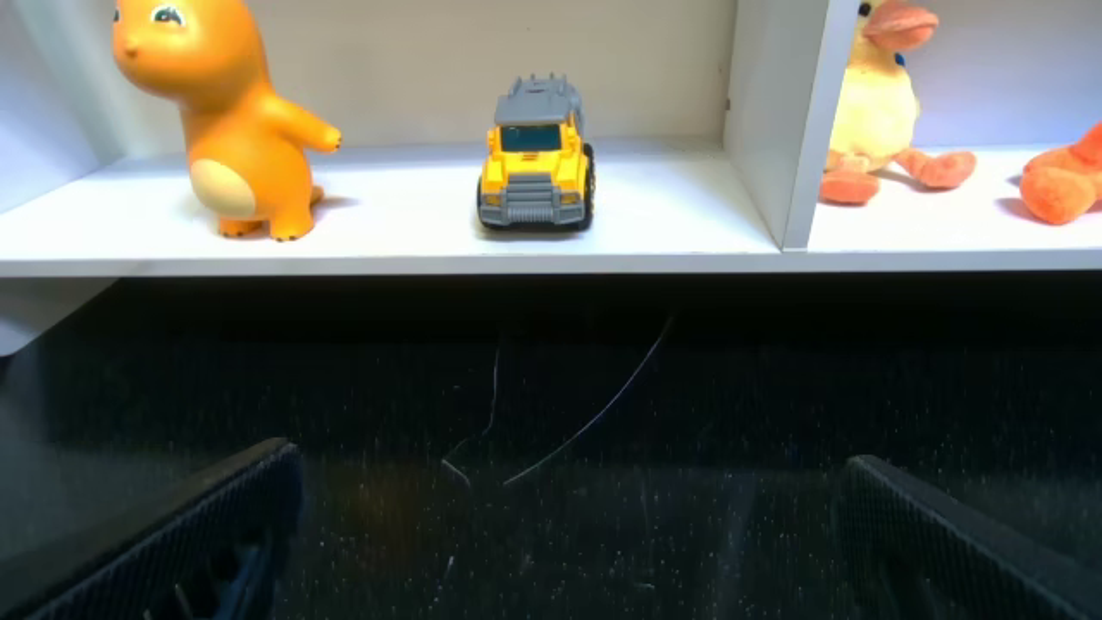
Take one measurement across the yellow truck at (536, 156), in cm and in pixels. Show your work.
True size: about 7.9 cm
Edges: (535, 223), (538, 79)
Size in pixels = sqrt((538 - 535)^2 + (223 - 79)^2) = 144 px
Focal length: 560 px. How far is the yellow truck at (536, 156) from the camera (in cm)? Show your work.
Distance = focal length * true size / size in pixels = 560 * 7.9 / 144 = 30.7 cm
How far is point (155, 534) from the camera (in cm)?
6.7
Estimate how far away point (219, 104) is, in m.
0.283
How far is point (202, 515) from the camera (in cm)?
7.3
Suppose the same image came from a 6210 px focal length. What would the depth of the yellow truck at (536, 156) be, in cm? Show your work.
Distance = focal length * true size / size in pixels = 6210 * 7.9 / 144 = 340.7 cm
